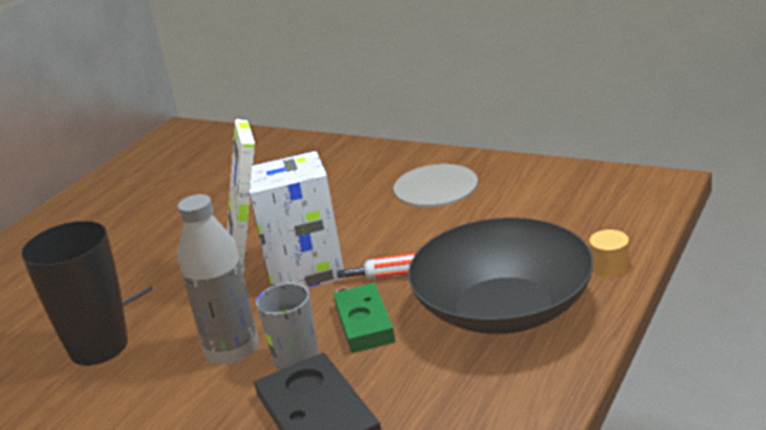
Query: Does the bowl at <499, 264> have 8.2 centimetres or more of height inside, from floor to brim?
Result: No.
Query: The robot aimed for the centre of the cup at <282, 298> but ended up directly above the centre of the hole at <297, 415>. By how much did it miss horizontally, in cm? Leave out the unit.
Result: 10.6
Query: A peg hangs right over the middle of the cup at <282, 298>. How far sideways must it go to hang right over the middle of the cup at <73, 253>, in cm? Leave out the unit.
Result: 21.7
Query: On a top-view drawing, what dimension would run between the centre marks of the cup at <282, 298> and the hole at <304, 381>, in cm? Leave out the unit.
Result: 6.1
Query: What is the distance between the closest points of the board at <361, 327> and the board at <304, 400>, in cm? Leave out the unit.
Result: 2.7
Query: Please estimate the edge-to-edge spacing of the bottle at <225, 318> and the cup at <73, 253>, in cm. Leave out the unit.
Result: 7.6
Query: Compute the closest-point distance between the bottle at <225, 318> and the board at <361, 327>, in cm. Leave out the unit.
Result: 8.4
